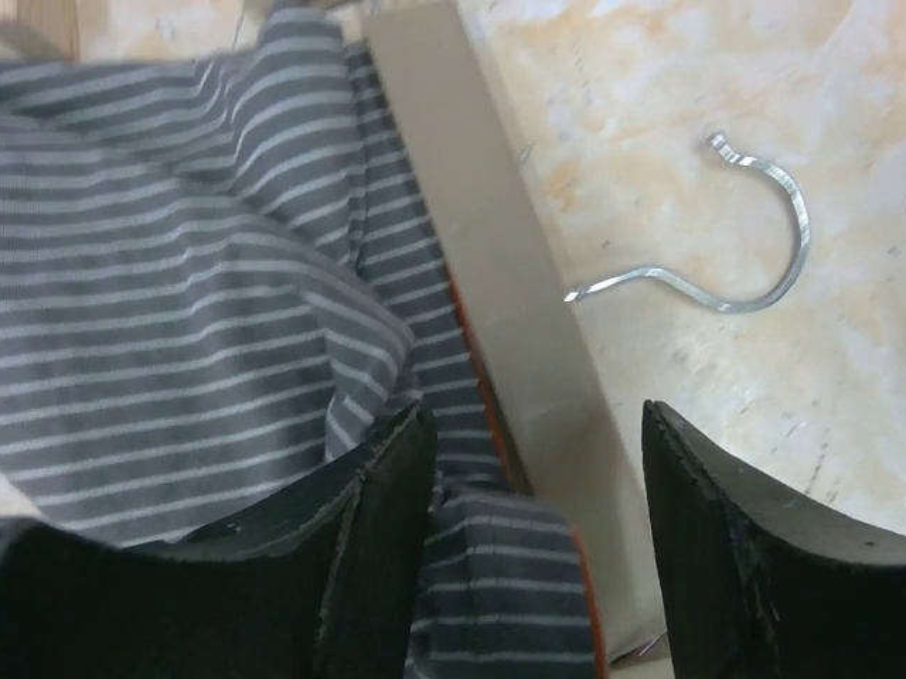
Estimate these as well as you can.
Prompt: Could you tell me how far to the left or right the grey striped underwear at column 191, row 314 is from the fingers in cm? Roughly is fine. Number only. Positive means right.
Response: -8

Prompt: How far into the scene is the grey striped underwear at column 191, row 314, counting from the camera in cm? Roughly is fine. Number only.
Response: 14

